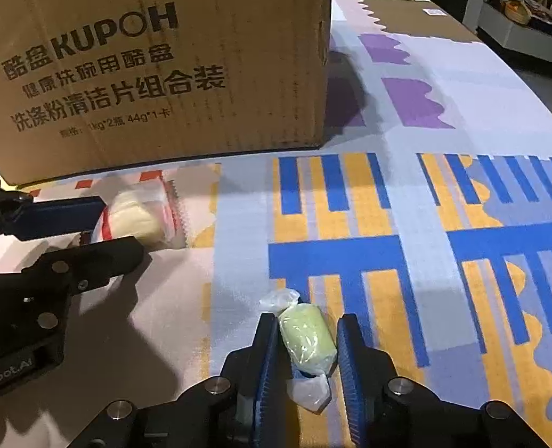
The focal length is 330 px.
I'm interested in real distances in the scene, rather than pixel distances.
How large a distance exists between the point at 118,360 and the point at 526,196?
0.233 metres

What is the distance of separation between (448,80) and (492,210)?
5.48 inches

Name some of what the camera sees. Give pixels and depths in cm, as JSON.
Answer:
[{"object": "small green candy", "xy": [307, 340], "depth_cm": 11.3}]

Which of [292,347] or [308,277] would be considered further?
[308,277]

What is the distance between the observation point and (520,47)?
141.7 centimetres

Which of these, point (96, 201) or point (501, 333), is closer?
point (501, 333)

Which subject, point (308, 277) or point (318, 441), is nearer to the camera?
point (318, 441)

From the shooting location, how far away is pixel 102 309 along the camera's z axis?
136mm

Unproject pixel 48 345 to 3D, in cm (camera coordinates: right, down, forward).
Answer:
(-7.0, 3.5, 7.6)

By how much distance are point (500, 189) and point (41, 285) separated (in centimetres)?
22.7

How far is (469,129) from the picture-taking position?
189 millimetres

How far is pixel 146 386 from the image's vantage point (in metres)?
0.116

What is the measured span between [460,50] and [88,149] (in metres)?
0.340

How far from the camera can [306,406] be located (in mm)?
107

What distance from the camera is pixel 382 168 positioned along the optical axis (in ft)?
0.564

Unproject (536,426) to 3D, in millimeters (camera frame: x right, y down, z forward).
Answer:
(109, 87, 86)

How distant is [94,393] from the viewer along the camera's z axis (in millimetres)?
113

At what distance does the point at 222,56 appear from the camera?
0.129 metres
